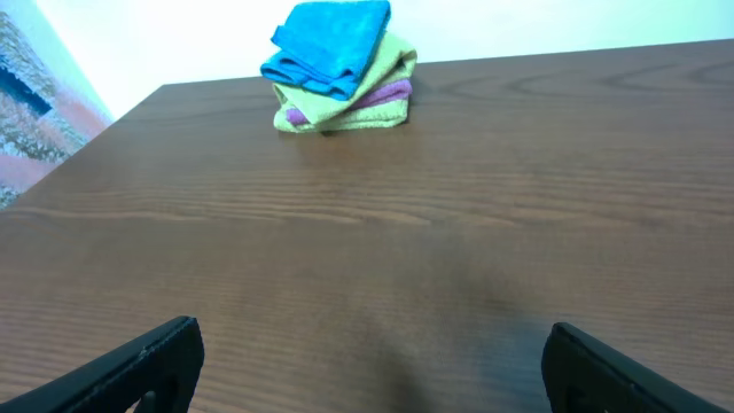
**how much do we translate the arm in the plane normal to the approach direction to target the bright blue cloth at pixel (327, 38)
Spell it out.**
left by fifty millimetres and up by fifty-eight millimetres

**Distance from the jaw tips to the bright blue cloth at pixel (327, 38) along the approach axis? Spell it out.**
four hundred one millimetres

